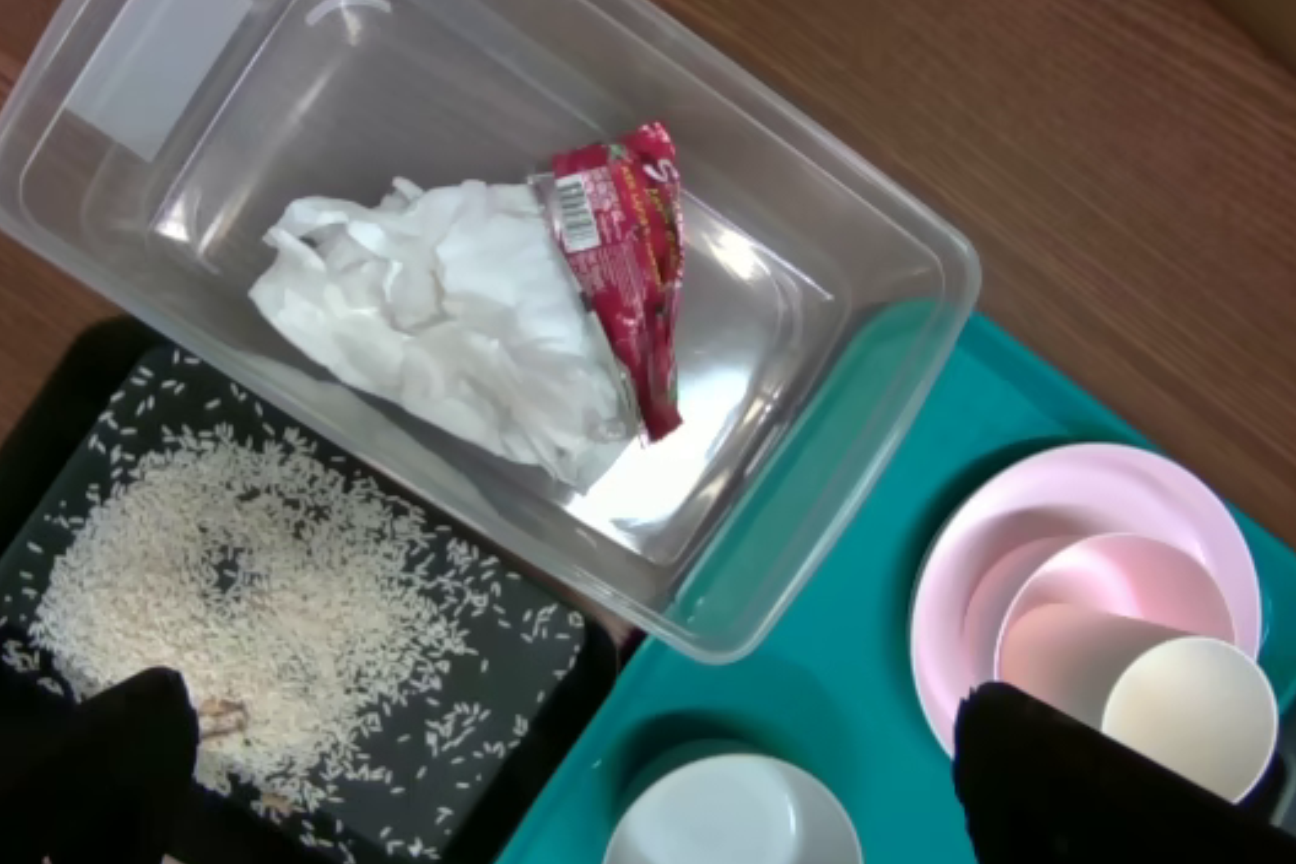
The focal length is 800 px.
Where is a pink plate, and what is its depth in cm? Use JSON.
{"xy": [970, 578], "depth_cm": 39.8}
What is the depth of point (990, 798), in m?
0.088
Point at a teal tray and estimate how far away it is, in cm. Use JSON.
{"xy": [823, 651], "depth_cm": 40.1}
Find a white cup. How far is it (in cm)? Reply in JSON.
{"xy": [1191, 710], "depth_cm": 31.9}
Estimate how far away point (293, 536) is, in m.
0.373
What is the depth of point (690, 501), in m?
0.391
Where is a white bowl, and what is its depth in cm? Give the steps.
Position in the image: (737, 825)
Opposite edges: (624, 812), (848, 812)
Apparent size = 848 - 624 = 224 px
Real size ~ 10.7 cm
Depth = focal length * real size / apparent size = 800 * 10.7 / 224 = 38.2 cm
